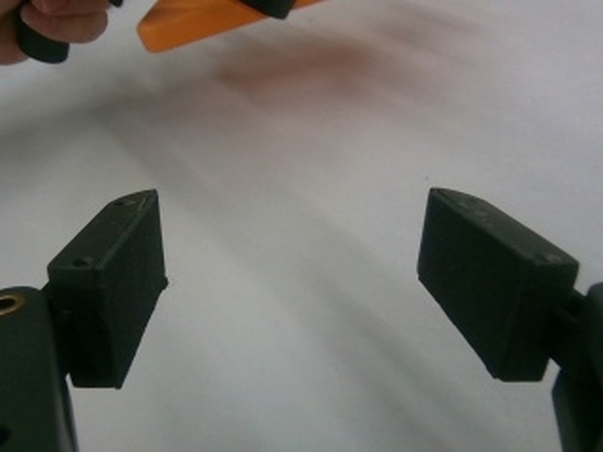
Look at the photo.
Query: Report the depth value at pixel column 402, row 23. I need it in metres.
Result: 0.234
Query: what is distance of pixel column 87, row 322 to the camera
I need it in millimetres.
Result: 70
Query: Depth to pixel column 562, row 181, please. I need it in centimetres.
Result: 16.6
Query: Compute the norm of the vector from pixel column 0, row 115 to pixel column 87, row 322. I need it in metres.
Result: 0.291
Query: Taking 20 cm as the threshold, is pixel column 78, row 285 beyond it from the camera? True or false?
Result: False
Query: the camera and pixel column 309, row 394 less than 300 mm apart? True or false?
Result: True
